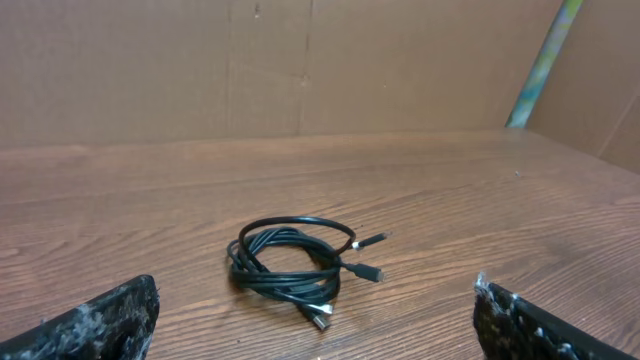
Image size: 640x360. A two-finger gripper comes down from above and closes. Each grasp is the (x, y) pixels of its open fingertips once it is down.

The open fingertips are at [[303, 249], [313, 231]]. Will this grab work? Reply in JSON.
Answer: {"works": true}

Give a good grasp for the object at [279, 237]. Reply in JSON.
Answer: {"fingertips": [[300, 251], [309, 229]]}

